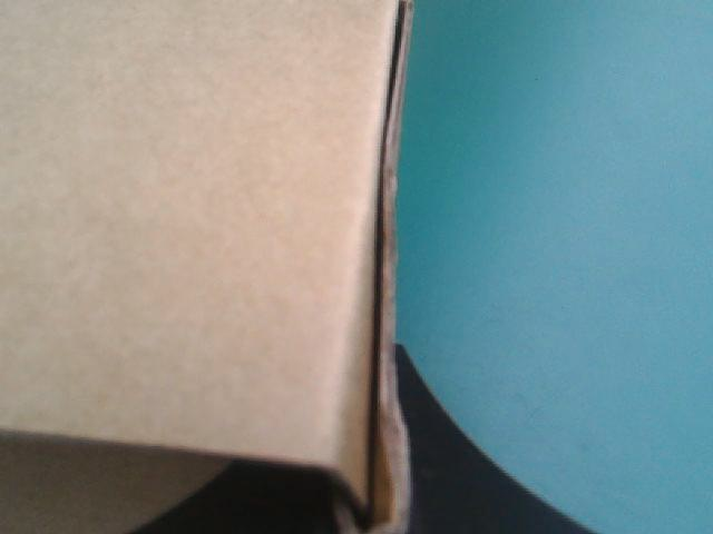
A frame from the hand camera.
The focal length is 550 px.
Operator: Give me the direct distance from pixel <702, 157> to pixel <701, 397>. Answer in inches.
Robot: In the real scene, pixel <702, 157> and pixel <701, 397> are separated by 4.9 inches, point to point.
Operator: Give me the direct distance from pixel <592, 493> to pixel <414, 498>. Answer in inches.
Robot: In the real scene, pixel <592, 493> and pixel <414, 498> are separated by 7.0 inches, point to point.
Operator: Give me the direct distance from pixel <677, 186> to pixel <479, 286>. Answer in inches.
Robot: In the real scene, pixel <677, 186> and pixel <479, 286> are separated by 4.3 inches, point to point.
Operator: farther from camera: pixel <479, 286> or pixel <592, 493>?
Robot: Depth comparison of pixel <479, 286> and pixel <592, 493>: the farther is pixel <479, 286>.
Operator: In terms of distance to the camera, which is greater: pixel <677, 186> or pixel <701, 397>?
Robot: Comparing pixel <677, 186> with pixel <701, 397>, the object at greater depth is pixel <677, 186>.
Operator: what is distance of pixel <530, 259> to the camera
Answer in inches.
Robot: Pixel <530, 259> lies at roughly 10.4 inches from the camera.
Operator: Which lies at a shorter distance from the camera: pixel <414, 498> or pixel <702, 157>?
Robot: Comparing pixel <414, 498> with pixel <702, 157>, the nearer to the camera is pixel <414, 498>.
